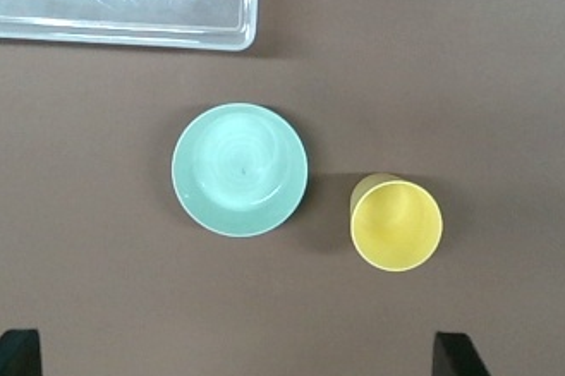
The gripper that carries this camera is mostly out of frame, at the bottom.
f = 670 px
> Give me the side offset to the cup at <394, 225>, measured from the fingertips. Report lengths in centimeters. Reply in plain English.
The left/right gap between the gripper fingers and the cup at <394, 225> measures 11.3 cm right.
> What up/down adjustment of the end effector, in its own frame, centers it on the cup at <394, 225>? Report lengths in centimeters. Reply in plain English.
The up/down offset of the cup at <394, 225> from the tool axis, in the gripper's frame, is 7.0 cm down.
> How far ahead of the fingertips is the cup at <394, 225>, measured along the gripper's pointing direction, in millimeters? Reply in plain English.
Moving straight along its axis, the tool tip reaches the level of the cup at <394, 225> after 428 mm.
